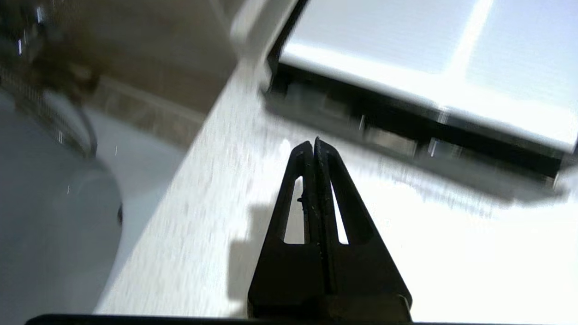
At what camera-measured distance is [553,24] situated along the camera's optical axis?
8.27 inches

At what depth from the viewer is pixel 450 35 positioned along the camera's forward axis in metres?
0.217

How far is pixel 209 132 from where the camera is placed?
0.291 meters

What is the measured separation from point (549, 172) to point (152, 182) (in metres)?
0.554

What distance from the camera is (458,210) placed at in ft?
0.780

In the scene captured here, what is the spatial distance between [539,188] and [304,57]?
0.184m

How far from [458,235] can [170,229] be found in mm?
237

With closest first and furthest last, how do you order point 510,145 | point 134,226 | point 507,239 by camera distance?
1. point 510,145
2. point 507,239
3. point 134,226

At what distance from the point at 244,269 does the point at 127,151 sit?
0.444 metres

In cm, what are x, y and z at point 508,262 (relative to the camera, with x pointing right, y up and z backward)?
(16.3, -7.5, -22.2)

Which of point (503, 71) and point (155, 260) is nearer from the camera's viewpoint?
point (503, 71)

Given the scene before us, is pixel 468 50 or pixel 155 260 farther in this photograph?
pixel 155 260

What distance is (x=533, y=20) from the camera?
0.213 meters

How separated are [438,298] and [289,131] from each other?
0.179 m

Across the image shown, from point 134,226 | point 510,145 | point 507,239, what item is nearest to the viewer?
point 510,145

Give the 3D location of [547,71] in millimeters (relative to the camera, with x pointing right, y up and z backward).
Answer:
(171, 60, -199)

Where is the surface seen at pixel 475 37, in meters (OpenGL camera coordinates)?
(0.133, 0.089, -0.214)

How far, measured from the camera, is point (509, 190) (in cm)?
22.2

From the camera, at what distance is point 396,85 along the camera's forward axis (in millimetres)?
209

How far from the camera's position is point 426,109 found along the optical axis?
201 mm

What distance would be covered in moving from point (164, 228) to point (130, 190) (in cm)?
33.7

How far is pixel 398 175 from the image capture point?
252mm

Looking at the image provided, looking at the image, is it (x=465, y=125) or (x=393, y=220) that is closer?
(x=465, y=125)
